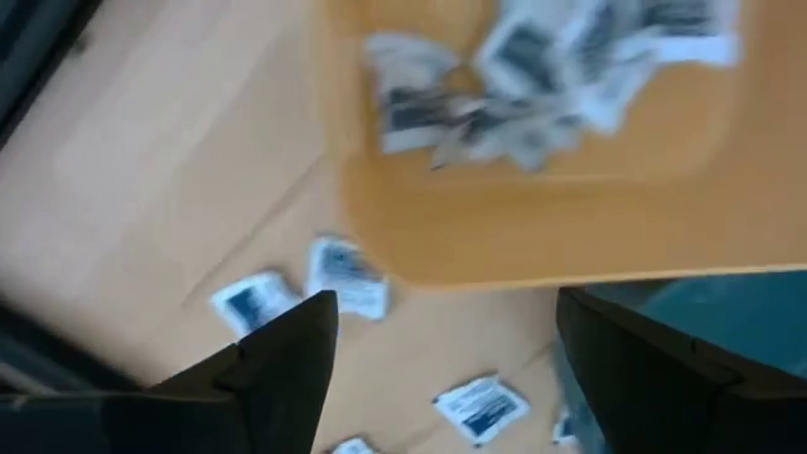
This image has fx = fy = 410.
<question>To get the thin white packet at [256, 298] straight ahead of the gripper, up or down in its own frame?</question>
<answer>Go down.</answer>
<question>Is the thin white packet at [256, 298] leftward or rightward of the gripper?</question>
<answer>Left, no doubt.</answer>
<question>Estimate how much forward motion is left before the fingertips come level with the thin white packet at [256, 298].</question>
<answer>11.1 centimetres or so.</answer>
